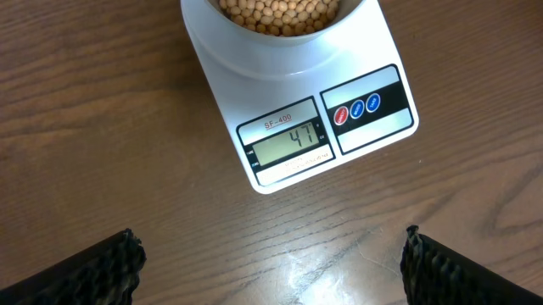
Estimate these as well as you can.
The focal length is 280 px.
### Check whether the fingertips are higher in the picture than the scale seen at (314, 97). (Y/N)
N

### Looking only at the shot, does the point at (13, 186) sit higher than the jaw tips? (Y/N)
Y

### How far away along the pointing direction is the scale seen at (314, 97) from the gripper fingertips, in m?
0.148 meters

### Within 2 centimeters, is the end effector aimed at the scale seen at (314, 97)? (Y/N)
N

